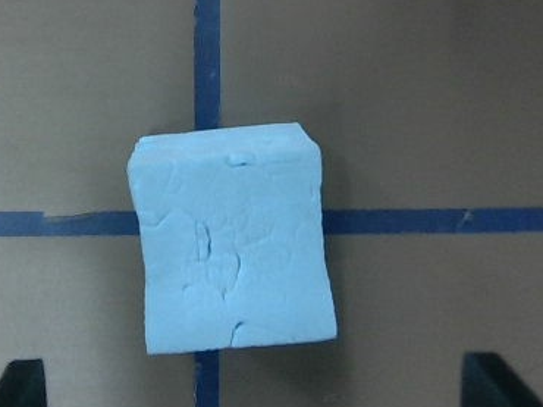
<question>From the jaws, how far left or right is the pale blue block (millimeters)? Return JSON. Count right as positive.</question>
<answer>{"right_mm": -4}</answer>
